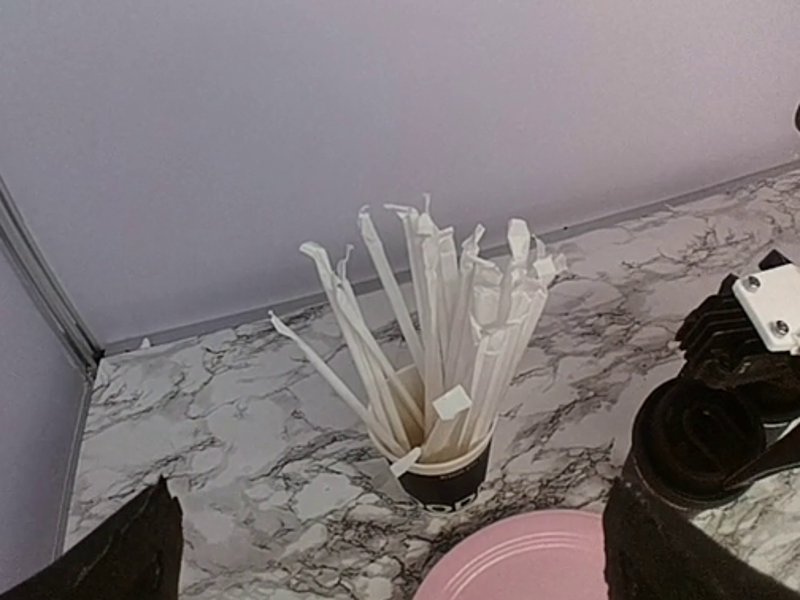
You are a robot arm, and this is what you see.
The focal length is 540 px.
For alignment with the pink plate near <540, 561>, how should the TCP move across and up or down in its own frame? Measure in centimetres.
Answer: right: 11.1 centimetres and down: 26.3 centimetres
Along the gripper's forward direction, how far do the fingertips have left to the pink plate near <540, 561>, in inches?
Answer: 5.6 inches
